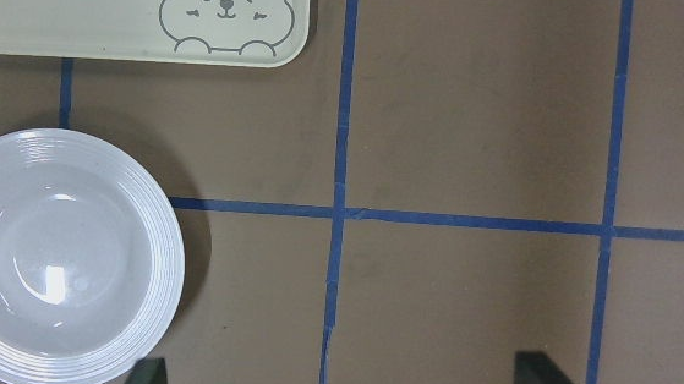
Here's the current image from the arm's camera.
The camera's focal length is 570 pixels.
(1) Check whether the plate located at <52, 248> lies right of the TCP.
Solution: no
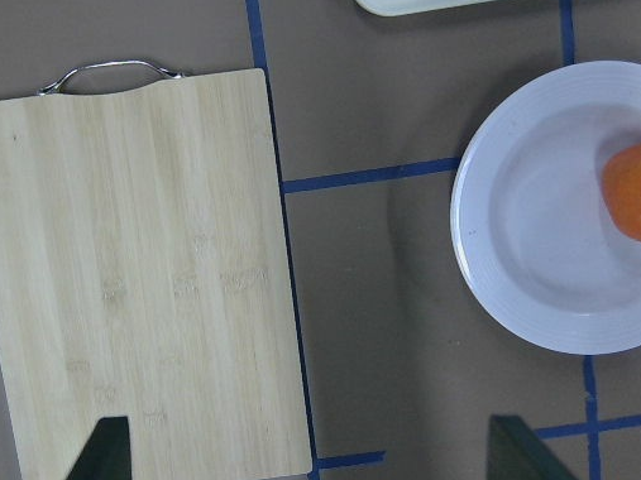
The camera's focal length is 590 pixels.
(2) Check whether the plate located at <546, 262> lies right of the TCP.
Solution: yes
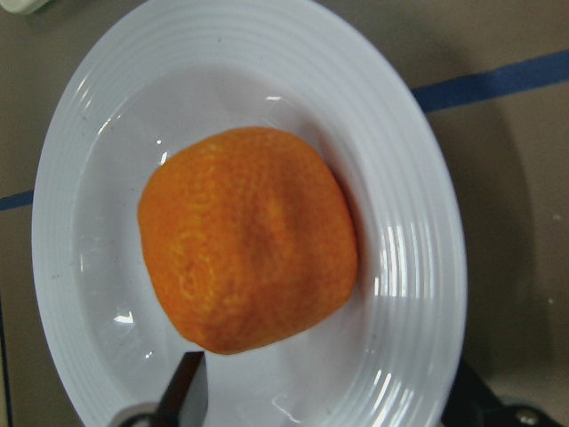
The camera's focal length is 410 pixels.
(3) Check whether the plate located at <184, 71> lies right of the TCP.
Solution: no
